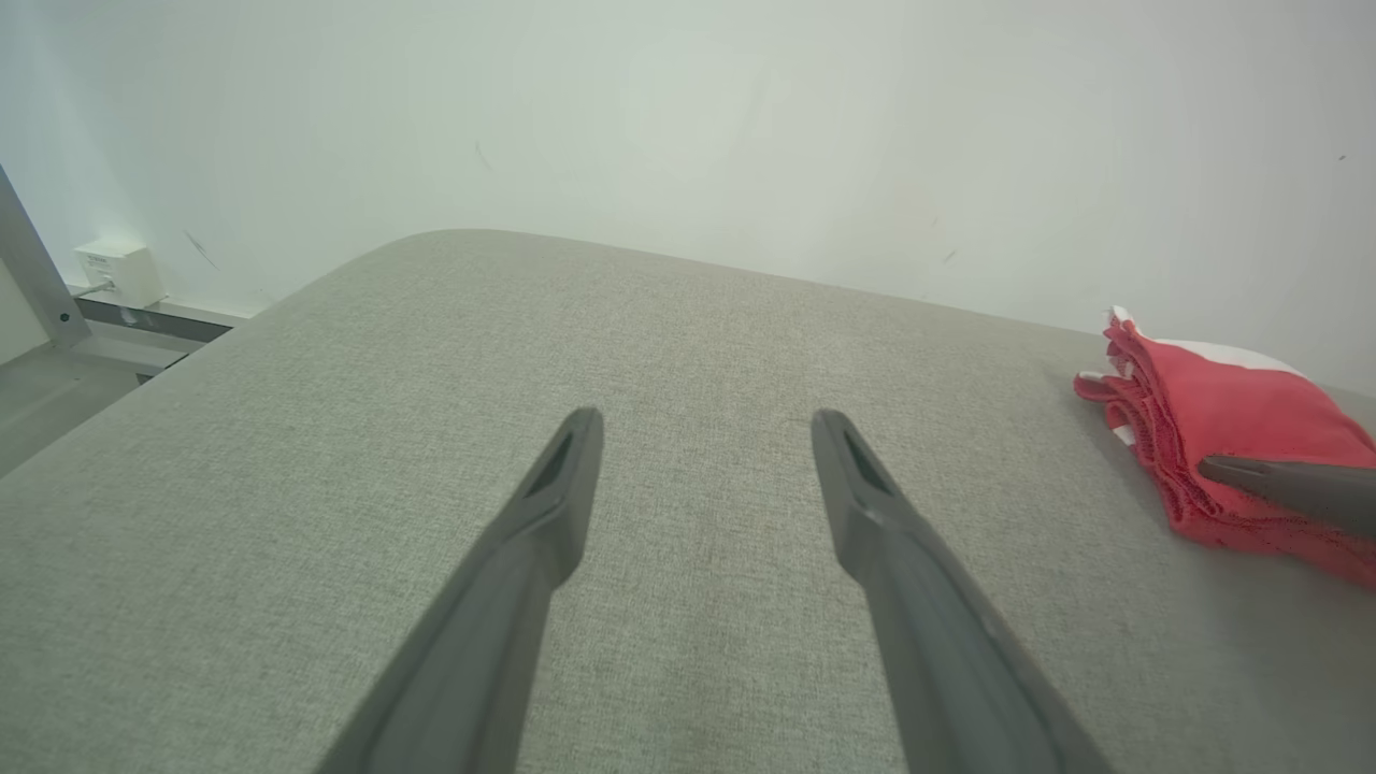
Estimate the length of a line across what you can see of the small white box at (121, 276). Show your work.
Real size ≈ 10.3 cm
Endpoints: (108, 242), (134, 308)
Size in the image = √((134 − 108)² + (308 − 242)²) = 71 px
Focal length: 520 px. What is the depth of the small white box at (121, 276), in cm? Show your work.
Depth = focal length × real size / size in the image = 520 × 10.3 / 71 = 75.4 cm
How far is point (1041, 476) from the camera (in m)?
0.266
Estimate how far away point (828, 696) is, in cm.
17.8
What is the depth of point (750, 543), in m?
0.219
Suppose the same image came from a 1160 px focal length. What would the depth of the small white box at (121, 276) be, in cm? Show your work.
Depth = focal length × real size / size in the image = 1160 × 10.3 / 71 = 168.3 cm
